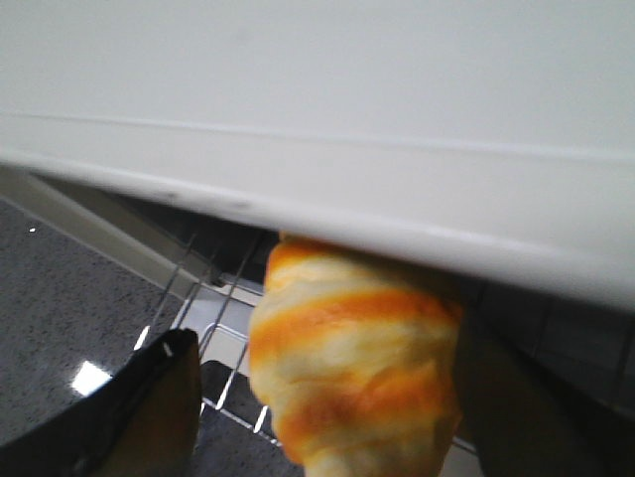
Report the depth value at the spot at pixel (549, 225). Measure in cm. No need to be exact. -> roughly 5 cm
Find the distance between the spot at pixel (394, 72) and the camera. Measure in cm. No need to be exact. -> roughly 7 cm
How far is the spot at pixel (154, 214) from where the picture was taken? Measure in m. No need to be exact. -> roughly 0.24 m
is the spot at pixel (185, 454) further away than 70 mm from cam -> yes
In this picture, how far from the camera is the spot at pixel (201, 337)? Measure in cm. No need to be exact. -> roughly 28 cm
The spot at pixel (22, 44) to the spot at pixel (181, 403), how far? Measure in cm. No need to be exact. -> roughly 11 cm
